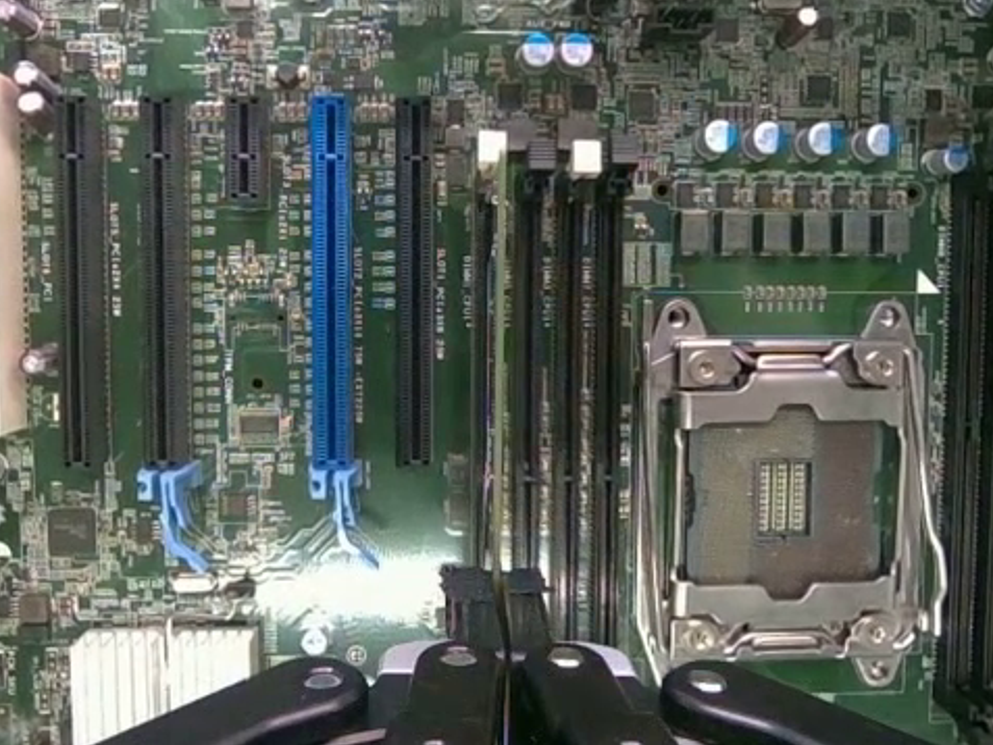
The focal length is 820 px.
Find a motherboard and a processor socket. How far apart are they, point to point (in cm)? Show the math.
Motherboard: at (363, 267), depth ~ 20.9 cm
Processor socket: at (783, 510), depth ~ 21.4 cm
Difference in the image plane ~ 12.6 cm
Depth difference = 21.4 - 20.9 = 0.5 cm
Total distance = sqrt(difference in the image plane**2 + depth difference**2) = sqrt(12.6**2 + 0.5**2) = 12.6 cm
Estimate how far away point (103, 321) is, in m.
0.205
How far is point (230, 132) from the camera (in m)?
0.200
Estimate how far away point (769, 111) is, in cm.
21.1
